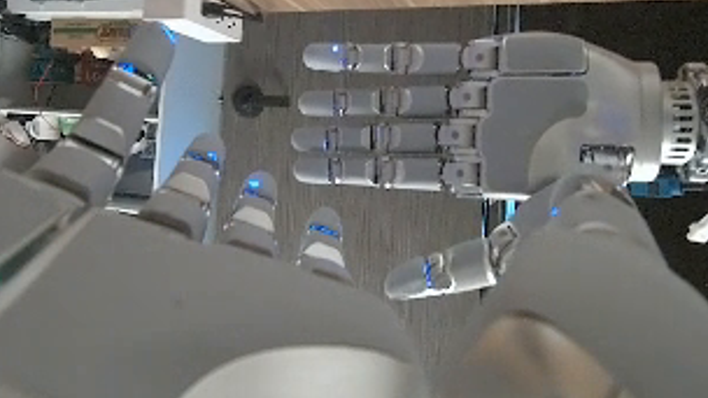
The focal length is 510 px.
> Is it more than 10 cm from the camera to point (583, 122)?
yes
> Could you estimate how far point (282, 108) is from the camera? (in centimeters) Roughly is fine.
about 137 cm
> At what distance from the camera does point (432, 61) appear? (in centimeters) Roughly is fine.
about 29 cm
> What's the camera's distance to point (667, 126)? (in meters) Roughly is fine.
about 0.26 m
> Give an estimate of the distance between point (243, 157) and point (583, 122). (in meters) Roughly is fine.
about 1.18 m
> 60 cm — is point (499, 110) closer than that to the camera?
yes
